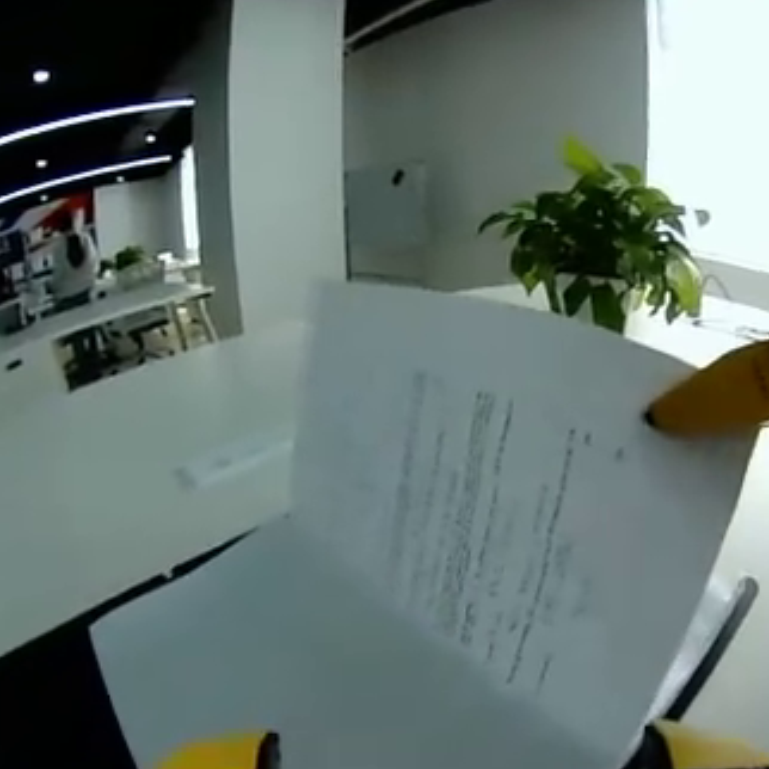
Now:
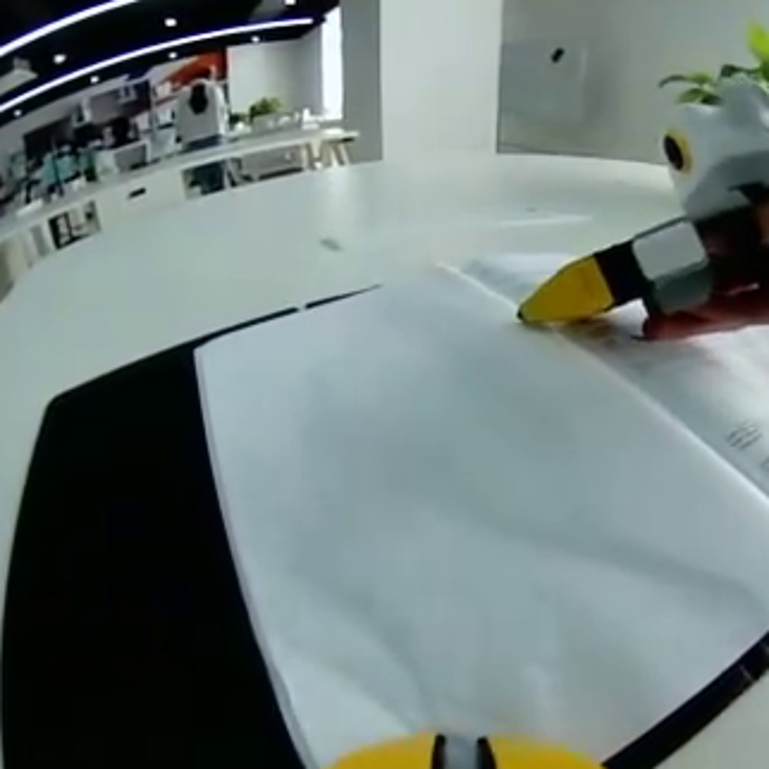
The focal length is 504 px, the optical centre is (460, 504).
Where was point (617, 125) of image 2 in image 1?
[459, 244]
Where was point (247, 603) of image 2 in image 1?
out of view
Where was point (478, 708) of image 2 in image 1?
out of view
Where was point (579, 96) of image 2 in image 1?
[421, 219]
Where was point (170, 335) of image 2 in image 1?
[65, 604]
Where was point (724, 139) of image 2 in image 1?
moved
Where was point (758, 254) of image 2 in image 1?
moved
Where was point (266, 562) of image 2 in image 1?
out of view
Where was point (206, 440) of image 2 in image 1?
[120, 729]
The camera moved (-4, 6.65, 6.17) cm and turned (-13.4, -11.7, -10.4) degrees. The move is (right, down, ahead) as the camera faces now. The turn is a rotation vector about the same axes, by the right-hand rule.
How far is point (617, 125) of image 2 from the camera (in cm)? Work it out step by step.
In image 1: (459, 244)
Lens distortion: too large to triangulate
Estimated depth ≈ 222.6 cm
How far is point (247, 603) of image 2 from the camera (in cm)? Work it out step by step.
In image 1: out of view, so can't triangulate
Estimated depth ≈ 15.0 cm
